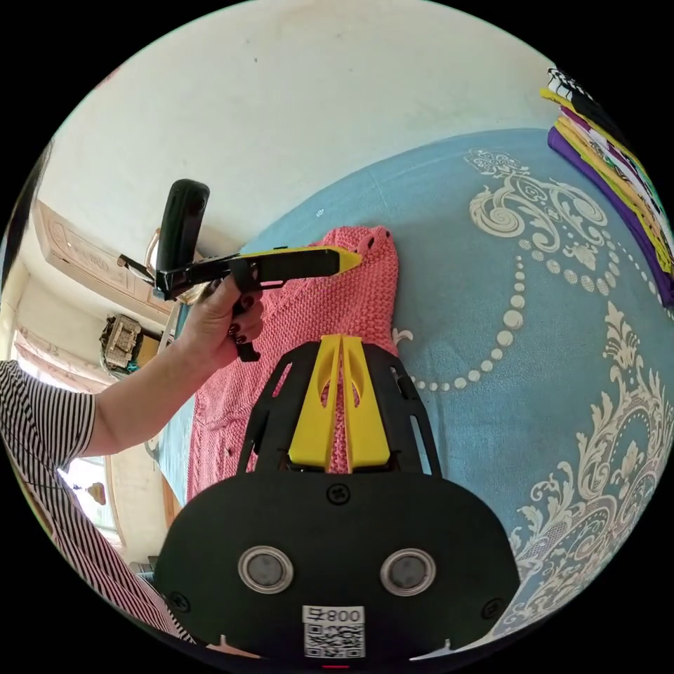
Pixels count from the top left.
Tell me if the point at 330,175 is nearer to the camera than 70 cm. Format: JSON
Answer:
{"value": true}
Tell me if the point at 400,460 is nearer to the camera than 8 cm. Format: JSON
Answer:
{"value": true}
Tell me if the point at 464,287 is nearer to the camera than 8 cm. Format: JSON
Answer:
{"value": false}
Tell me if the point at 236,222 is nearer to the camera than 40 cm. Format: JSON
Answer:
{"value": false}
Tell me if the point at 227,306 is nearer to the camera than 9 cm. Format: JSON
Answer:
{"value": false}
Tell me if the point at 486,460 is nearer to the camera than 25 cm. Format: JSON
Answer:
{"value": true}
